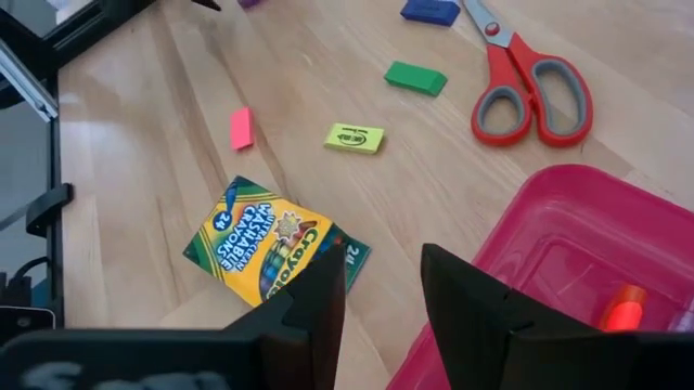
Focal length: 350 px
What distance is pixel (132, 146) from the camera at?
14.7 inches

Tell me the distance between the camera and pixel (665, 209).
6.5 inches

Report the point-to-point distance between pixel (189, 120) and pixel (427, 170).
10.0 inches

I want to know how far pixel (49, 280) is from the camera.
12.8 inches

Distance of pixel (49, 280) relative to pixel (132, 146)?
5.8 inches

